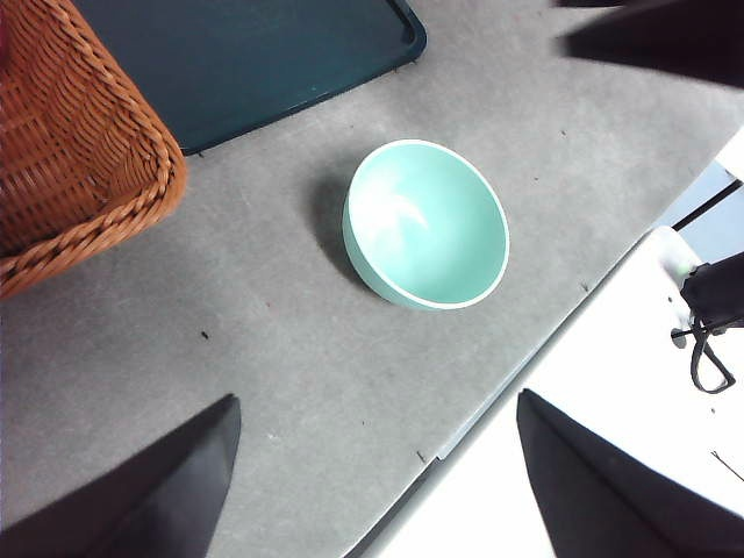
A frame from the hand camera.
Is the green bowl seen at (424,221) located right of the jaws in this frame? yep
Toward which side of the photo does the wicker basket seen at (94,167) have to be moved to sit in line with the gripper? right
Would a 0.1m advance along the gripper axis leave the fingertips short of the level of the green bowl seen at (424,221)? yep
